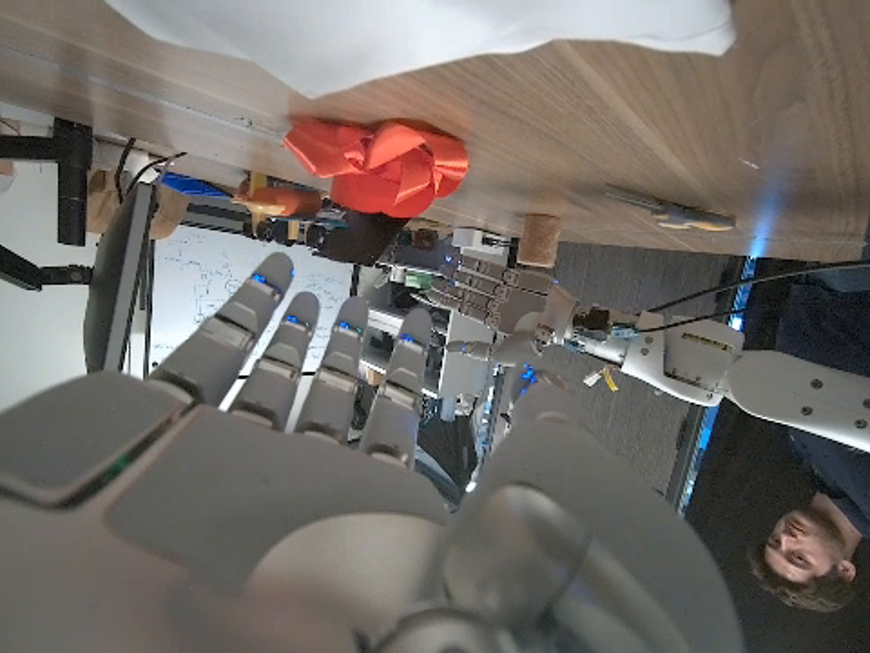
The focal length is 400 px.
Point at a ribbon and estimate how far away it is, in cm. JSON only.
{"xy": [414, 162], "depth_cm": 39.4}
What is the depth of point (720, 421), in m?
1.796
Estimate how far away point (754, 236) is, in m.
0.598
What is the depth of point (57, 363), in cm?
204.5
